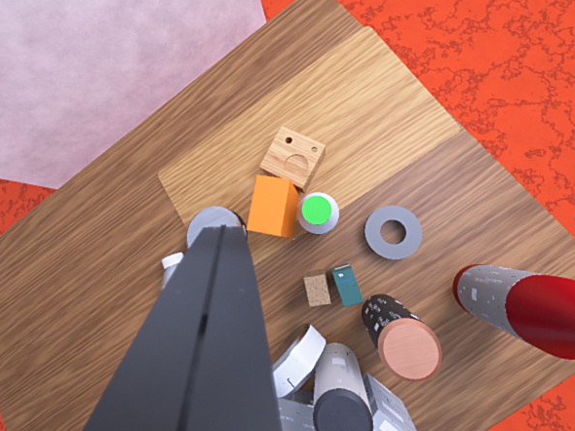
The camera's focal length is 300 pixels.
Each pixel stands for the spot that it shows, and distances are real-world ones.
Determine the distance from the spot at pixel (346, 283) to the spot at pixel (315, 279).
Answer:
1.4 inches.
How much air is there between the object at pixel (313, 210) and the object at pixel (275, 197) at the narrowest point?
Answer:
0.3 inches.
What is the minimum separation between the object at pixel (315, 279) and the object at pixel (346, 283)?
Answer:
0.4 inches.
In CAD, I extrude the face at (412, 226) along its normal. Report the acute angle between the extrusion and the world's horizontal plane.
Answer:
90°.
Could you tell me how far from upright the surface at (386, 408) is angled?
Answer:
0°.
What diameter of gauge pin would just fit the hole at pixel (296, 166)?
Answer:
1.3 inches.
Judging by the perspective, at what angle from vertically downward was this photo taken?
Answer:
8°.
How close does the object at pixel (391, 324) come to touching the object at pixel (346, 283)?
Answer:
0.5 inches.
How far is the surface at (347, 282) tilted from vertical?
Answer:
90°.
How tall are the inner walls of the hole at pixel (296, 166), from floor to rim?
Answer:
0.2 inches.
